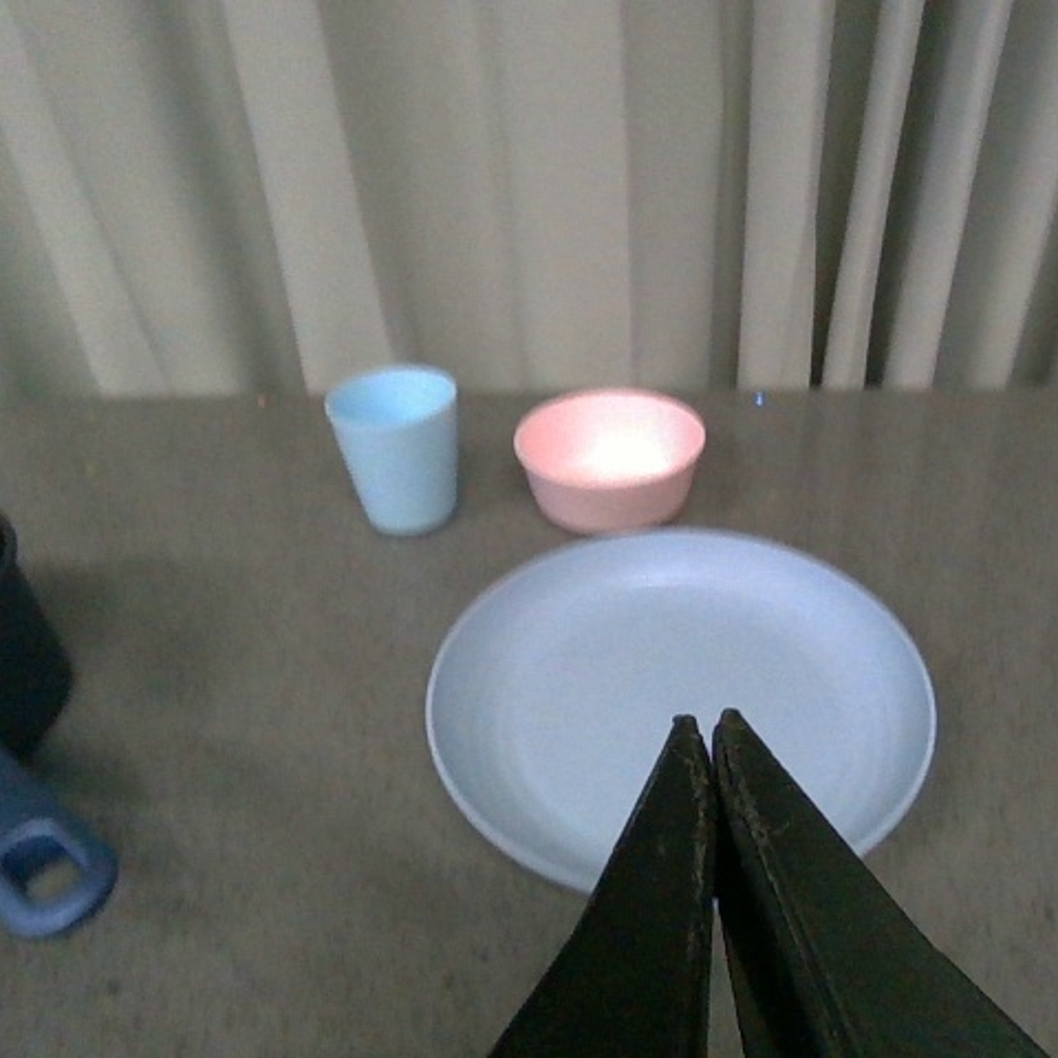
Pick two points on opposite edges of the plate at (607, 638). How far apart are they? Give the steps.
Actual span ≈ 22.0 cm
Edges: (428, 738), (924, 670)
Span in the image = √((924 - 428)² + (738 - 670)²) = 501 px
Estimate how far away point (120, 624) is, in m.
0.475
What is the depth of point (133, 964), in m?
0.316
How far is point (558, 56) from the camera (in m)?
0.557
